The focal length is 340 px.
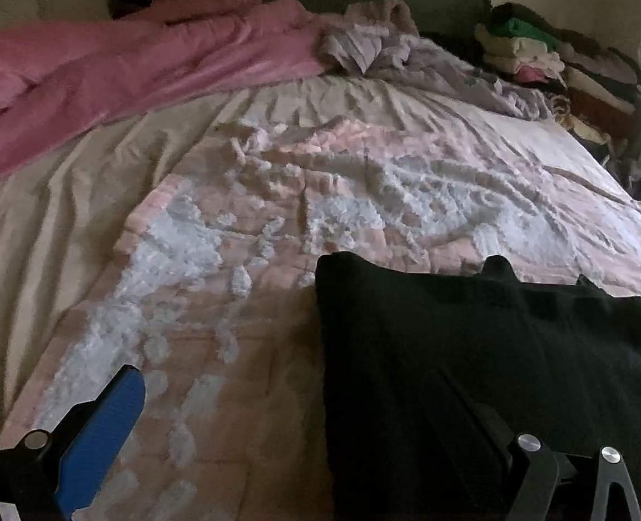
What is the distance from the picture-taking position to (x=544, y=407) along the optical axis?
16.6 centimetres

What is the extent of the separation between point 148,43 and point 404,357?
72.1 cm

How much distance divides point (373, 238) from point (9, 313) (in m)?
0.31

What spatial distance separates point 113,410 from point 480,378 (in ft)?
0.58

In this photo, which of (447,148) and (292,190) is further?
(447,148)

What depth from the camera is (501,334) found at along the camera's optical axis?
0.672 ft

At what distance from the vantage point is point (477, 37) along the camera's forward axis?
1457 mm

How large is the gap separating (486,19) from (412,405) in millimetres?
2061

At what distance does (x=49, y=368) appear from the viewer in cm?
15.9

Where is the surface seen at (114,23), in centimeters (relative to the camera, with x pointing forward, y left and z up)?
(62.3, 51.8, 64.5)

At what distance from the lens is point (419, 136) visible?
0.49 m

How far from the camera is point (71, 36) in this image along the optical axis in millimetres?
462

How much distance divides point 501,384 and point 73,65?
0.78m

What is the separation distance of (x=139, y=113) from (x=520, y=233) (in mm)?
609

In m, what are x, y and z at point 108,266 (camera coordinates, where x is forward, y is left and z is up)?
(0.230, 0.164, -0.003)

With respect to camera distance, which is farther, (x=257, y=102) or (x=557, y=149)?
(x=557, y=149)

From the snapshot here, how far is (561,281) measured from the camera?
0.955ft

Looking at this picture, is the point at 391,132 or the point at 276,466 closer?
the point at 276,466

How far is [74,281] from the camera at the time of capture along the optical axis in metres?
0.22

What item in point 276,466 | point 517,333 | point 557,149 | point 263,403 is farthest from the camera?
point 557,149

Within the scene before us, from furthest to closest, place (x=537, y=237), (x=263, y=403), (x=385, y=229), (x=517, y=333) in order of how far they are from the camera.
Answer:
(x=537, y=237) → (x=385, y=229) → (x=517, y=333) → (x=263, y=403)

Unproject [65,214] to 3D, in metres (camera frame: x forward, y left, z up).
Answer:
(0.285, 0.265, 0.052)

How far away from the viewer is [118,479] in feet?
0.42
